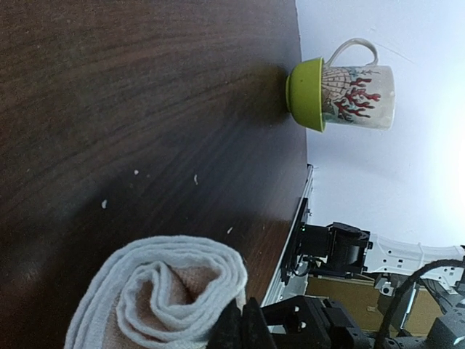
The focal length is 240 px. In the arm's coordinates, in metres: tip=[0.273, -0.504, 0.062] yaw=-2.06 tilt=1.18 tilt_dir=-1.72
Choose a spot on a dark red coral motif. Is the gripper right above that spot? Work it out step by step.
Dark red coral motif: pixel (351, 105)
Spot straight below the gripper: (148, 279)
Offset right in the picture ≈ 0.244 m
Offset up in the picture ≈ 0.127 m
Picture right, in the arm's axes = (cos(yaw), sin(yaw)) = (cos(-2.06), sin(-2.06)) = (-0.470, -0.883)
Picture up, in the arm's axes = (-sin(yaw), cos(yaw)) = (0.883, -0.470)
Move = offset right × picture right + offset up × picture up = 0.244 × (-0.470, -0.883) + 0.127 × (0.883, -0.470) = (-0.003, -0.275) m
Goal = tip + move = (0.273, -0.504) + (-0.003, -0.275) = (0.270, -0.779) m
Length of the move = √((-0.003)² + (-0.275)²) = 0.275 m
Lined up (within 0.02 m)? 0.275 ≥ 0.02, so no
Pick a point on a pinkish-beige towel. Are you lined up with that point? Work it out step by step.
Pinkish-beige towel: pixel (160, 292)
Spot straight below the gripper: (148, 279)
Offset right in the picture ≈ -0.020 m (as if seen from straight overhead; perspective puts the point's pixel right of the landing spot)
Offset up in the picture ≈ 0.011 m (as if seen from straight overhead; perspective puts the point's pixel below the landing spot)
Picture right, in the arm's axes = (cos(yaw), sin(yaw)) = (cos(-2.06), sin(-2.06)) = (-0.470, -0.883)
Picture up, in the arm's axes = (-sin(yaw), cos(yaw)) = (0.883, -0.470)
Move = offset right × picture right + offset up × picture up = -0.020 × (-0.470, -0.883) + 0.011 × (0.883, -0.470) = (0.019, 0.012) m
Goal = tip + move = (0.273, -0.504) + (0.019, 0.012) = (0.292, -0.492) m
Length of the move = √(0.019² + 0.012²) = 0.022 m
Lined up (within 0.02 m)? 0.022 ≥ 0.02, so no
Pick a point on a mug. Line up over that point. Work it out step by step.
Mug: pixel (323, 92)
Spot straight below the gripper: (148, 279)
Offset right in the picture ≈ 0.240 m
Offset up in the picture ≈ 0.145 m
Picture right, in the arm's axes = (cos(yaw), sin(yaw)) = (cos(-2.06), sin(-2.06)) = (-0.470, -0.883)
Picture up, in the arm's axes = (-sin(yaw), cos(yaw)) = (0.883, -0.470)
Move = offset right × picture right + offset up × picture up = 0.240 × (-0.470, -0.883) + 0.145 × (0.883, -0.470) = (0.015, -0.280) m
Goal = tip + move = (0.273, -0.504) + (0.015, -0.280) = (0.288, -0.784) m
Length of the move = √(0.015² + (-0.280)²) = 0.280 m
Lined up before the move (within 0.02 m)? 0.280 ≥ 0.02, so no
